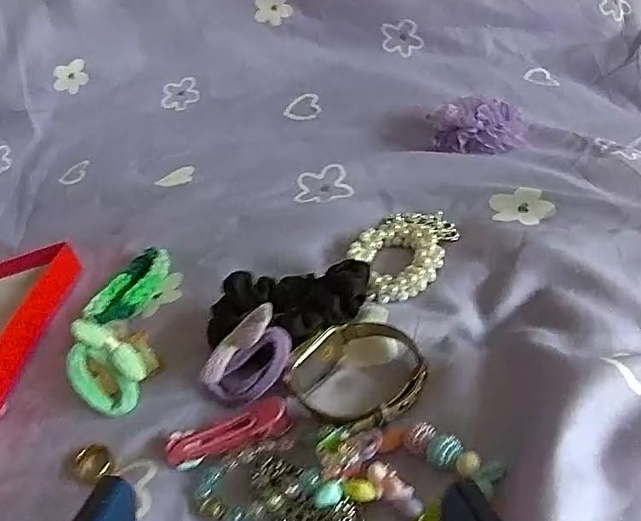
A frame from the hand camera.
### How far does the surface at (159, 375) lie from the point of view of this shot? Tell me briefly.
From the viewpoint of this photo, the surface at (159, 375) is 27.2 cm away.

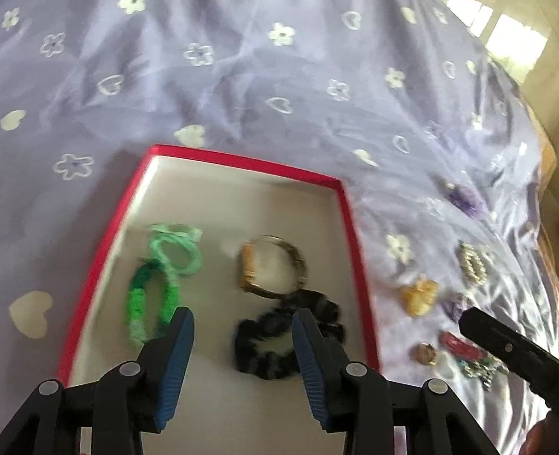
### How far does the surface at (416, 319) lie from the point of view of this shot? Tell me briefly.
From the viewpoint of this photo, the surface at (416, 319) is 26.1 cm away.

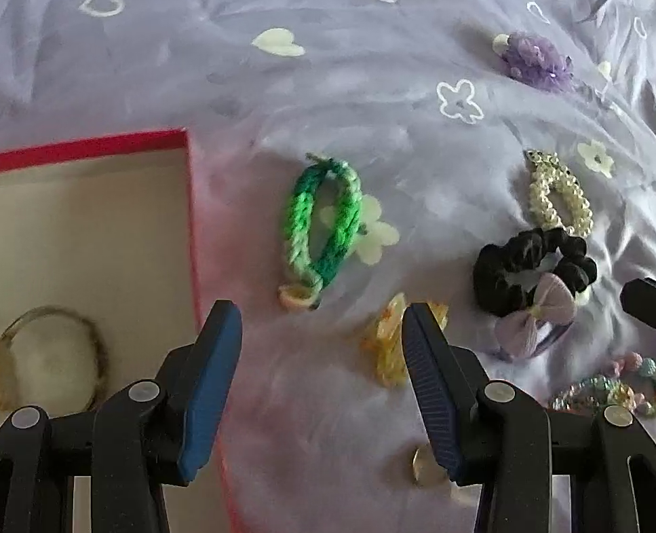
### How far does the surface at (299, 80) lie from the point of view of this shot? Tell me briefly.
From the viewpoint of this photo, the surface at (299, 80) is 25.4 cm away.

